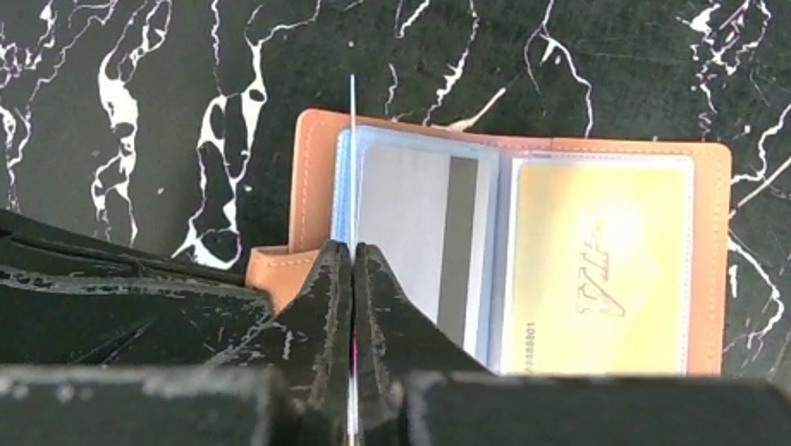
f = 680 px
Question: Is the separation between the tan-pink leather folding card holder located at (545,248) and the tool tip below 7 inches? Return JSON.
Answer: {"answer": true}

